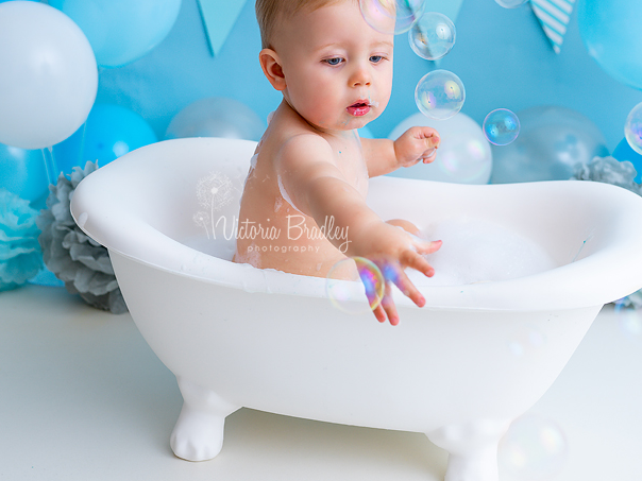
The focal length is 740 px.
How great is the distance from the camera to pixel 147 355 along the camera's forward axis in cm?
189

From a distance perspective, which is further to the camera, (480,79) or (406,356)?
(480,79)

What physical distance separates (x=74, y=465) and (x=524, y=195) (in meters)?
1.13

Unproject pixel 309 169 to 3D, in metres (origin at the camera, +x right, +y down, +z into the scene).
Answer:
(-0.02, -0.12, 1.21)

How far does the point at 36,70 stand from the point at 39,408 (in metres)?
0.97

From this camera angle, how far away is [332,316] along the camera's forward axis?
121cm

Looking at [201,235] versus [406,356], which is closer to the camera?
[406,356]

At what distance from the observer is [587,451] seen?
150 cm

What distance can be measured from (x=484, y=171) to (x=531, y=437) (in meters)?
1.27

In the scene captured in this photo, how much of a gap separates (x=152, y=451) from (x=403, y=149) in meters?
0.85

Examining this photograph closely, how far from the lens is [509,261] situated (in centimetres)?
159

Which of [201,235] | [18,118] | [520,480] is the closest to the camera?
[520,480]

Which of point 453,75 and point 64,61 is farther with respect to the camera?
point 64,61

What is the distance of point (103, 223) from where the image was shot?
1342mm

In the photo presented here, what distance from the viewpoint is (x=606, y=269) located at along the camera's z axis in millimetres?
1171

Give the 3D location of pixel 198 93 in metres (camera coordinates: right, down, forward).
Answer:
(-0.52, -0.63, 3.18)

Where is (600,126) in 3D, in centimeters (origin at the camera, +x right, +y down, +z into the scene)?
(117, -48, 306)

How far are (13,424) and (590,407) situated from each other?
124cm

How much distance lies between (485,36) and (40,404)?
222cm

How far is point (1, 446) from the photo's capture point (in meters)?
1.50

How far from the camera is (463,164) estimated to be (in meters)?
1.90

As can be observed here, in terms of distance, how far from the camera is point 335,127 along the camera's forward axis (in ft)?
4.54

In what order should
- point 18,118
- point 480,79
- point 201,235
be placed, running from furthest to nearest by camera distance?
point 480,79
point 18,118
point 201,235
